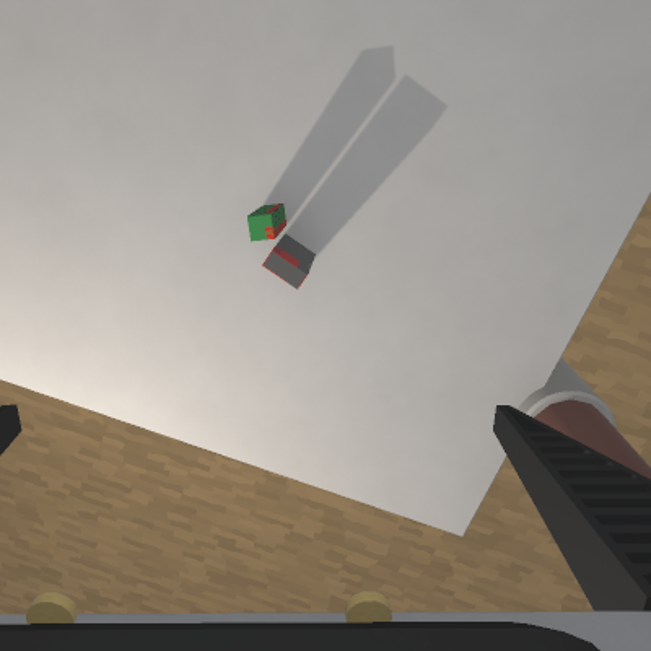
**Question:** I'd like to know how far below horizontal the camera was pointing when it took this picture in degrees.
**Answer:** 70°.

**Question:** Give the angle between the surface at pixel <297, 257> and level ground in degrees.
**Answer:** 89°.

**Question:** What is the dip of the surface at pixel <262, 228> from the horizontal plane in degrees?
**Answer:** 0°.

